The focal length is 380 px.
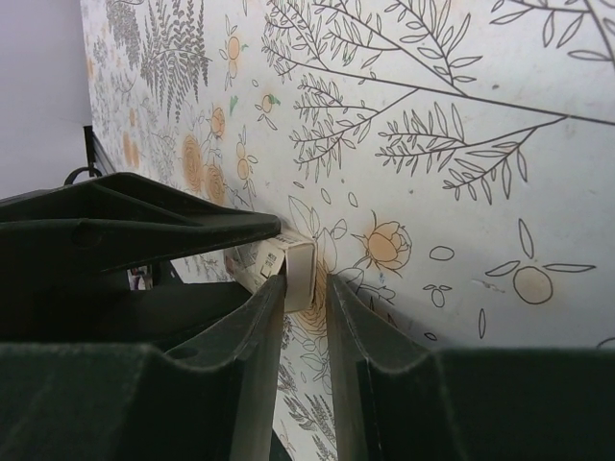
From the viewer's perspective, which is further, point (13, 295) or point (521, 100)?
point (13, 295)

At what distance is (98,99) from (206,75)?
415 millimetres

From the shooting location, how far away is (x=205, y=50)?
219 mm

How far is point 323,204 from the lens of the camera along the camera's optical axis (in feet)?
0.495

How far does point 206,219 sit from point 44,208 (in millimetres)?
57

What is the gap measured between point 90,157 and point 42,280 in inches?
26.37

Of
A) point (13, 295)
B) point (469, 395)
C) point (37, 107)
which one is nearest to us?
point (469, 395)

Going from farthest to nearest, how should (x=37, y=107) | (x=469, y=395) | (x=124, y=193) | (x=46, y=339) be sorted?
1. (x=37, y=107)
2. (x=124, y=193)
3. (x=46, y=339)
4. (x=469, y=395)

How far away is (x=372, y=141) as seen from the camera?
124mm

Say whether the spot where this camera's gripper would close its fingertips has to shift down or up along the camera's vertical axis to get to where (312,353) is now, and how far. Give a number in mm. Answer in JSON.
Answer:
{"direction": "down", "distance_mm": 36}

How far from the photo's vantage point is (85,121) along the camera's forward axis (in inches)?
25.54

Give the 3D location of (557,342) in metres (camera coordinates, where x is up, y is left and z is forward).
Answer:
(-0.025, -0.058, 0.087)

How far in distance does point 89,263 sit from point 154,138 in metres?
0.240

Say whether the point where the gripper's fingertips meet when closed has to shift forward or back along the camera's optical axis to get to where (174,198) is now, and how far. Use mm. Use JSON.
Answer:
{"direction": "forward", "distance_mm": 25}

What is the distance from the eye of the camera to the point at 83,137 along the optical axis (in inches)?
25.97

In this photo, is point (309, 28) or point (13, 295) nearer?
point (13, 295)

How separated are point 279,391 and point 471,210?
0.512 feet

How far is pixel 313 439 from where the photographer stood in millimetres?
187

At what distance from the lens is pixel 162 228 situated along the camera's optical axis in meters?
0.137

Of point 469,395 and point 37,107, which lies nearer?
point 469,395

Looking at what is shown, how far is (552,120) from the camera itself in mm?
81

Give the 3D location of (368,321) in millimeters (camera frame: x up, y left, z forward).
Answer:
(-22, -15, 95)

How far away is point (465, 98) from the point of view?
0.314ft

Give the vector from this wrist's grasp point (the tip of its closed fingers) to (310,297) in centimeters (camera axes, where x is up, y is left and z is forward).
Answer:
(-0.8, -0.3, 1.8)

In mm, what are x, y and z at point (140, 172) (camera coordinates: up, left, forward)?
(66, 177, 398)

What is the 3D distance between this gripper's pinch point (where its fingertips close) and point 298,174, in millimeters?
47

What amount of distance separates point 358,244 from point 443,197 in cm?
4.0
